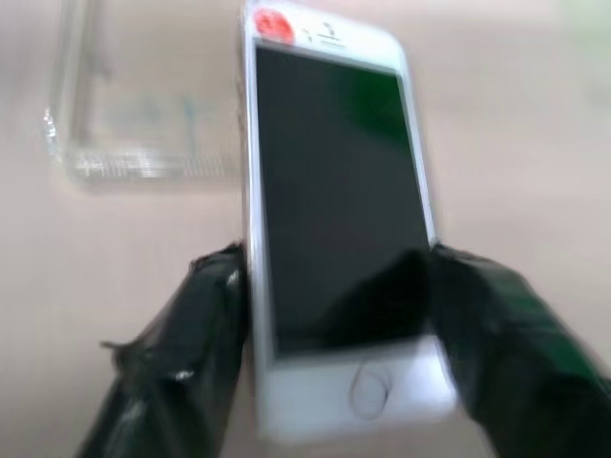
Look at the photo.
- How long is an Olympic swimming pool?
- 50 metres
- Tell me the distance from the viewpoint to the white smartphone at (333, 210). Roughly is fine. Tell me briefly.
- I'd say 10 cm.
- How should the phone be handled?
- Gently, without pressing the screen.
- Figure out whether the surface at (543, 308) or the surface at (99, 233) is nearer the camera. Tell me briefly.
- The surface at (543, 308), by the look of it.
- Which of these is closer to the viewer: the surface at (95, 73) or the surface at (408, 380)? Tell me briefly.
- Going with the surface at (408, 380).
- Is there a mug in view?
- No, there is no mug in view.
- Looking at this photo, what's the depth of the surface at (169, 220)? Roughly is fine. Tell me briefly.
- It's 10 cm away.
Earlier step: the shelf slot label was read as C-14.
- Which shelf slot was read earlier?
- The shelf slot read earlier was C-14.
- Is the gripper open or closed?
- The gripper's fingers are closed around the sides of an object, not shut all the way together.
